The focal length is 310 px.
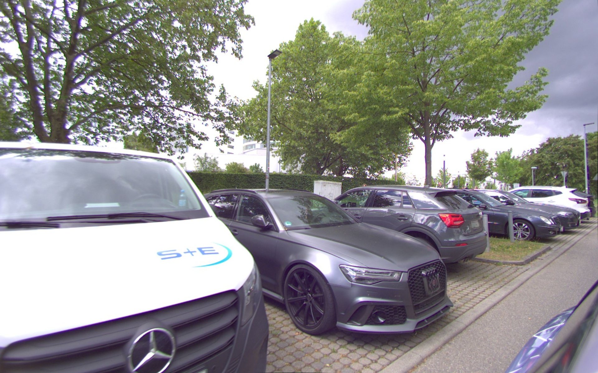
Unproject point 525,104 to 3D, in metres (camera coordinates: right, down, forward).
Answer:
(5.15, -1.70, 6.91)

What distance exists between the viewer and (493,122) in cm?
868

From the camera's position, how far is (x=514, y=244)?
7.52m

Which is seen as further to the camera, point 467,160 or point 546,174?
point 546,174

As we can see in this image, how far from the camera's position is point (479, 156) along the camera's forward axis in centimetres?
2978

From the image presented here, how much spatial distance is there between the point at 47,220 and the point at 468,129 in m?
10.4

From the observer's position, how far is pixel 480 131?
8988mm

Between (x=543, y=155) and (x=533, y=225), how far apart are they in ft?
158

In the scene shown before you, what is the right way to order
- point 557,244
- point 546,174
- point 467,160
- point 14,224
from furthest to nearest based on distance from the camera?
point 546,174 > point 467,160 > point 557,244 > point 14,224

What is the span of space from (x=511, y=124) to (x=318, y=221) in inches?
284

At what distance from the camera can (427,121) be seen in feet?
28.6

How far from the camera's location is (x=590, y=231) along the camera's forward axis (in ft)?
34.8

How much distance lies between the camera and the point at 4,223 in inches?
69.2

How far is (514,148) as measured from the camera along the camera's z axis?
36564 millimetres

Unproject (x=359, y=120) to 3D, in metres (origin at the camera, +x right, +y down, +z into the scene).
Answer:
(1.70, -1.58, 8.08)

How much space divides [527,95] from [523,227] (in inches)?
156

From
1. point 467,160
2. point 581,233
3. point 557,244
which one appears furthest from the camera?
point 467,160

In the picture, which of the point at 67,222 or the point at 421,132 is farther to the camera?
the point at 421,132

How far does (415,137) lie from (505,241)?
382cm

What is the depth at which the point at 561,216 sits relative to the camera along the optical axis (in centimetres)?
875

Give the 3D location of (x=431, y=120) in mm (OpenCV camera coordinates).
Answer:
(3952, -1744, 8962)

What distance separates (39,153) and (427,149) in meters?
8.53

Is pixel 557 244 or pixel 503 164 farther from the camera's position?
pixel 503 164
